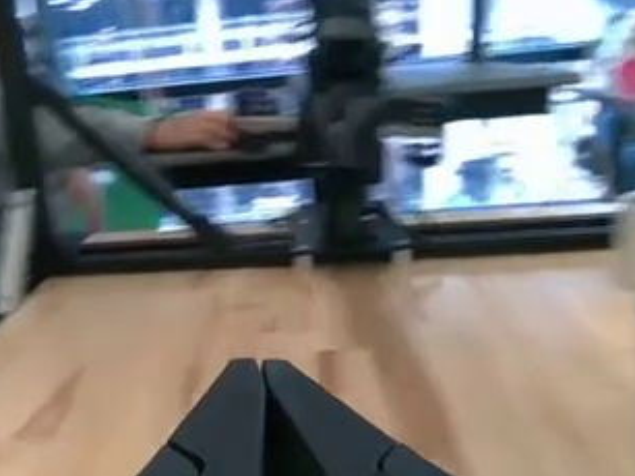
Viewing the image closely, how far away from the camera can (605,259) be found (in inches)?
26.98

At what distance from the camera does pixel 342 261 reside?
699 millimetres

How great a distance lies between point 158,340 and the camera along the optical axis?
0.544 meters

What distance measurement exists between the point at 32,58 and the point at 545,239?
574 millimetres

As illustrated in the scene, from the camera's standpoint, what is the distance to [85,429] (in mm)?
420

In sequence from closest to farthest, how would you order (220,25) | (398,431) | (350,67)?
1. (398,431)
2. (350,67)
3. (220,25)

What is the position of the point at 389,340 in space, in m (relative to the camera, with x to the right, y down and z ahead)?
(0.054, 0.080, 0.534)

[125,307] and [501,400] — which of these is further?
[125,307]

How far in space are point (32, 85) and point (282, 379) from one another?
70.9 centimetres

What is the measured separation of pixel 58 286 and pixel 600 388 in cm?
49.1

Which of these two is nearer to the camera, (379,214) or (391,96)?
(391,96)

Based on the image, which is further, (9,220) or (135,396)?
(9,220)

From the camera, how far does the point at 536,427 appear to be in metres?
0.426

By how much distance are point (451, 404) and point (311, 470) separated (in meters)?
0.394

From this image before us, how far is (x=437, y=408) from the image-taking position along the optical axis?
44.6cm

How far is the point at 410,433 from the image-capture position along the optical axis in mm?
419

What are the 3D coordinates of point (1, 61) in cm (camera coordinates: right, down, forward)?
(-34.3, -19.4, 69.0)

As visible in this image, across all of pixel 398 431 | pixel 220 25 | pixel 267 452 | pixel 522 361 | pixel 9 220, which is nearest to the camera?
pixel 267 452

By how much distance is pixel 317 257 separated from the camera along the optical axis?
0.710 m

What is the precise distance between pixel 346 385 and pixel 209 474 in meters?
0.415

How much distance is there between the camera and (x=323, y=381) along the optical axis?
47.7 cm

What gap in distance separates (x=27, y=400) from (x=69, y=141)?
0.394 metres

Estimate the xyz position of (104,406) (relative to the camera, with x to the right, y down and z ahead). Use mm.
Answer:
(-149, 118, 447)
